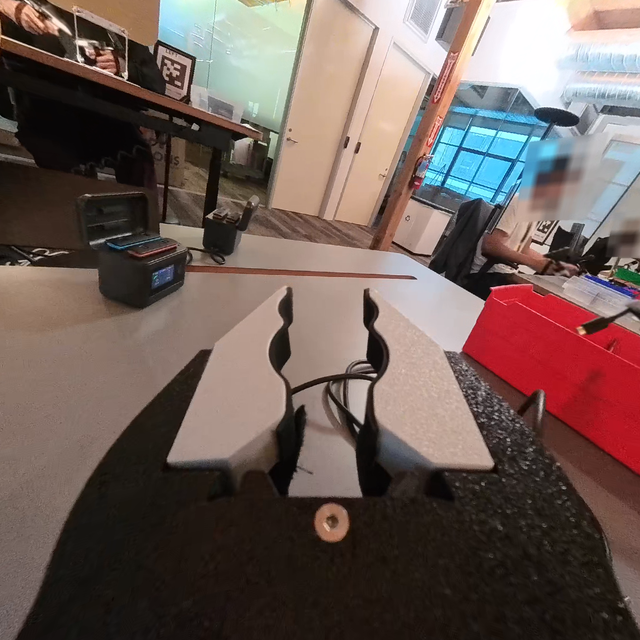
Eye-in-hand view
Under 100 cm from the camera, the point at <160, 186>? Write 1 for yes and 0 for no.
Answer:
0
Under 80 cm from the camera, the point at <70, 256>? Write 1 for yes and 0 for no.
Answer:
1
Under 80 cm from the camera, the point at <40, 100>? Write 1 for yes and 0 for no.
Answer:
0
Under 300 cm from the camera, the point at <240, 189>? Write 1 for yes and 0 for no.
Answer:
0
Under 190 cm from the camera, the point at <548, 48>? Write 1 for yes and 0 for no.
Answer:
0
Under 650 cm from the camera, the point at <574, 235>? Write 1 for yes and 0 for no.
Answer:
1
